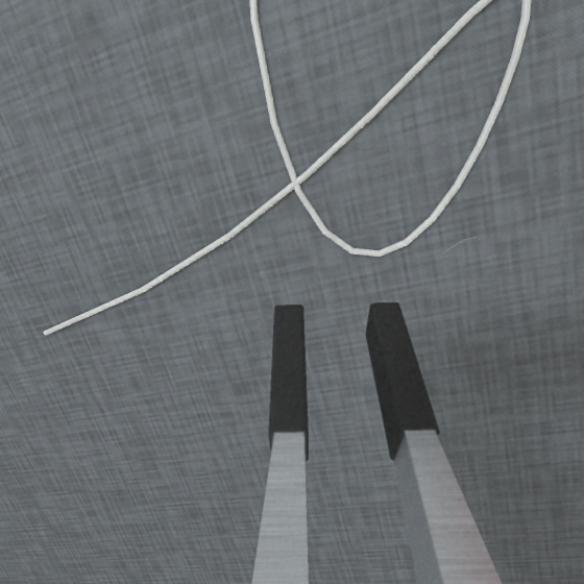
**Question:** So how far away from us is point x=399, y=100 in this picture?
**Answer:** 6.5 inches

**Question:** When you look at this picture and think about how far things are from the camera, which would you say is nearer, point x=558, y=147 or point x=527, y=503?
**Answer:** point x=558, y=147

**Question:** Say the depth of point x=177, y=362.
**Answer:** 8.9 inches

